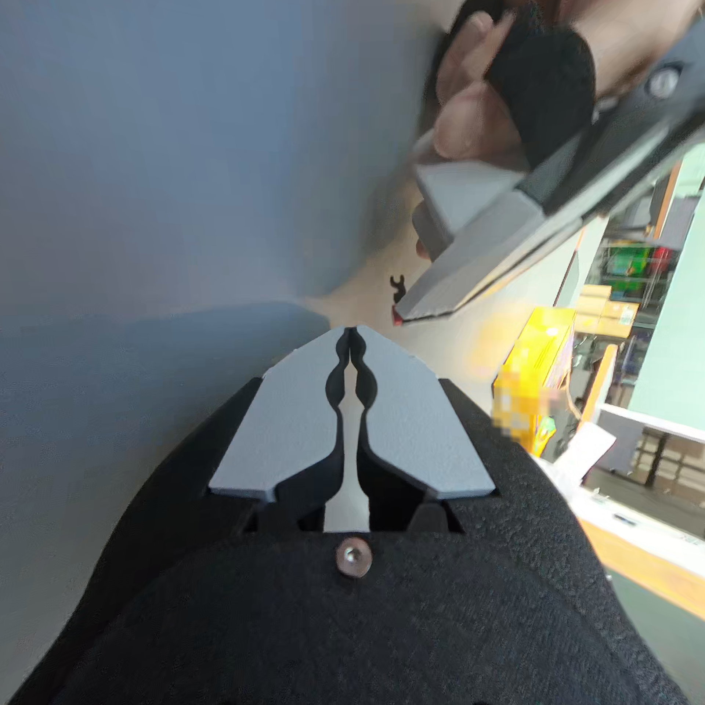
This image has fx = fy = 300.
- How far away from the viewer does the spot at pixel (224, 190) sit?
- 3.8 inches.
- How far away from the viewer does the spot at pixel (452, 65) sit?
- 5.1 inches.
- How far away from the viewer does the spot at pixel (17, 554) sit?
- 3.3 inches.
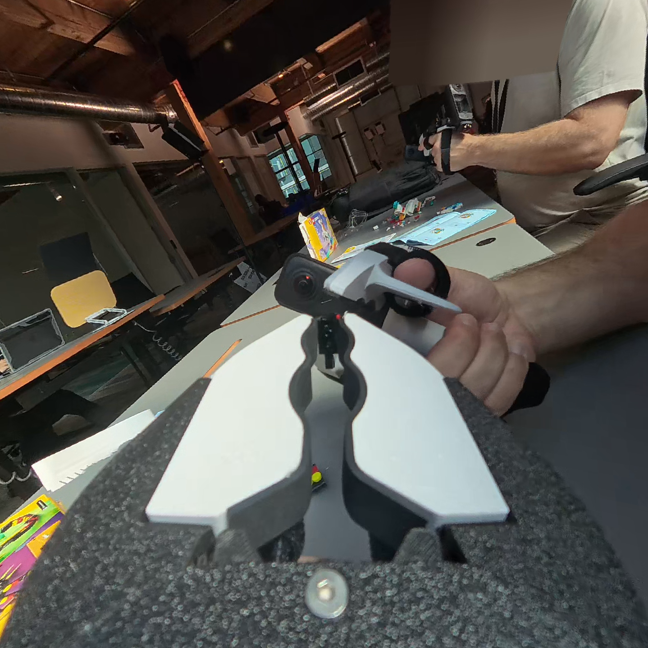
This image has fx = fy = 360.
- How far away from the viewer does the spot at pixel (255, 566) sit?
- 2.0 inches.
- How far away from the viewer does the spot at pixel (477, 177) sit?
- 61.4 inches.
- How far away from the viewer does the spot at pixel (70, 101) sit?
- 152.7 inches.
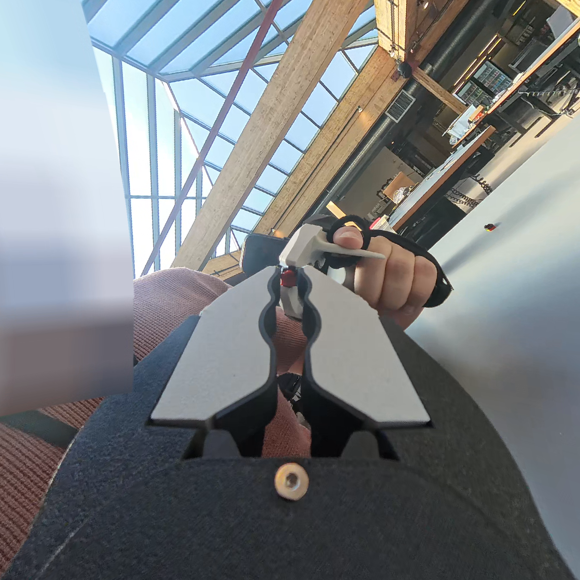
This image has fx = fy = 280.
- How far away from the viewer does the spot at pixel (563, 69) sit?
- 119.8 inches.
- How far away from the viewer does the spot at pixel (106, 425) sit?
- 2.4 inches.
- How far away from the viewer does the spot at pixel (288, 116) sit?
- 163.6 inches.
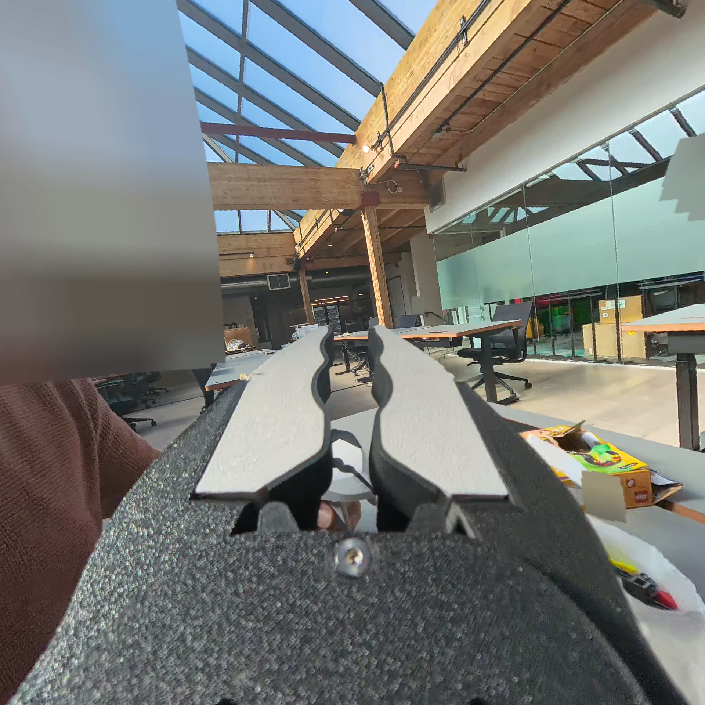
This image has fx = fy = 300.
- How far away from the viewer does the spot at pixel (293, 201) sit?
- 178.1 inches.
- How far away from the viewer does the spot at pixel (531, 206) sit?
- 153.6 inches.
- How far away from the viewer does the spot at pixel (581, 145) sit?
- 126.8 inches.
